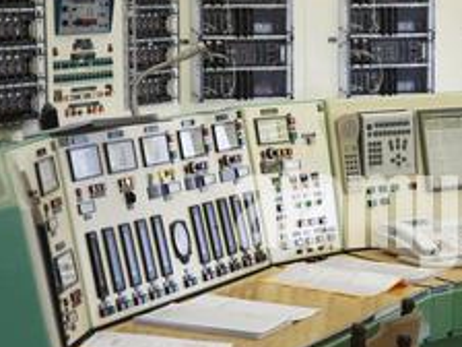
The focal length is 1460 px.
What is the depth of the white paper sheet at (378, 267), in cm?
432.2
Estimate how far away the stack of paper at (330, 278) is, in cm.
412.5
